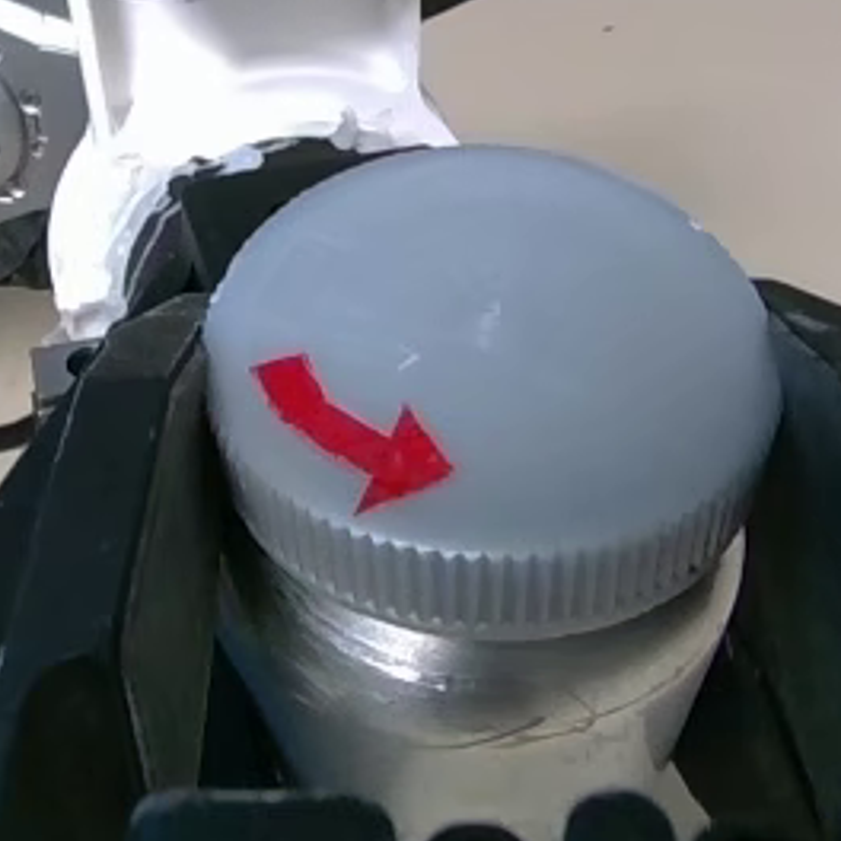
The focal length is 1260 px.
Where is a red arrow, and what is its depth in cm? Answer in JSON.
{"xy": [402, 463], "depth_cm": 10.8}
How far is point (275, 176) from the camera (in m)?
0.19
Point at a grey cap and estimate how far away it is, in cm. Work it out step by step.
Location: (495, 387)
Edges: (211, 391), (778, 391)
Span in the image = 778 - 211 = 567 px
Actual span: about 5.0 cm
Distance from the camera = focal length * actual span / span in the image = 1260 * 5.0 / 567 = 11.1 cm
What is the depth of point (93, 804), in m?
0.08
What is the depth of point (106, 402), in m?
0.10
